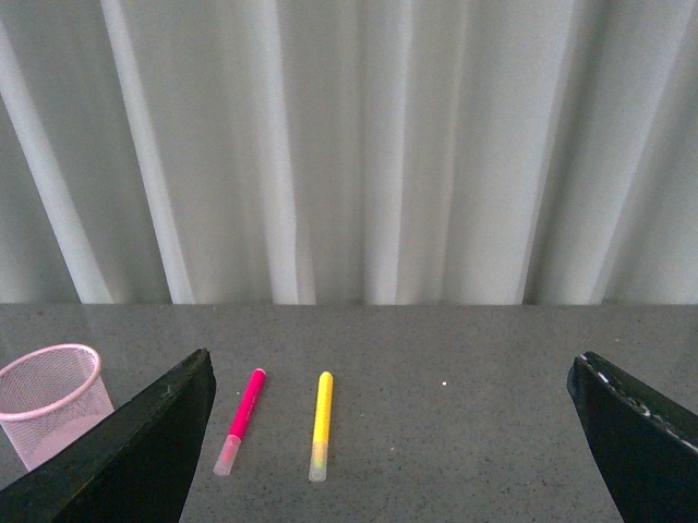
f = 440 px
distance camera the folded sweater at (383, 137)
The camera can't see the folded sweater from here.
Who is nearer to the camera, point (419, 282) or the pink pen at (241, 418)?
the pink pen at (241, 418)
